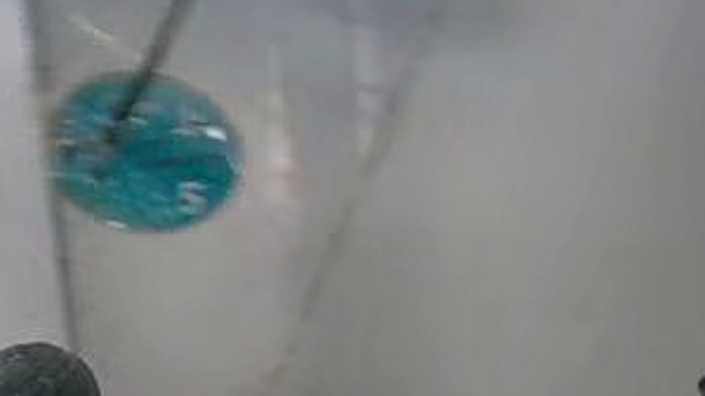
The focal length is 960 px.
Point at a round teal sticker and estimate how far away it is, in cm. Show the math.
Location: (149, 149)
Opposite edges: (57, 153), (241, 153)
Size in pixels = 241 - 57 = 184 px
Real size: about 7.2 cm
Distance from the camera = focal length * real size / size in pixels = 960 * 7.2 / 184 = 37.6 cm
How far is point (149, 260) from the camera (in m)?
0.397
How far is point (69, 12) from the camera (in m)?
0.340
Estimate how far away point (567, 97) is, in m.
0.349
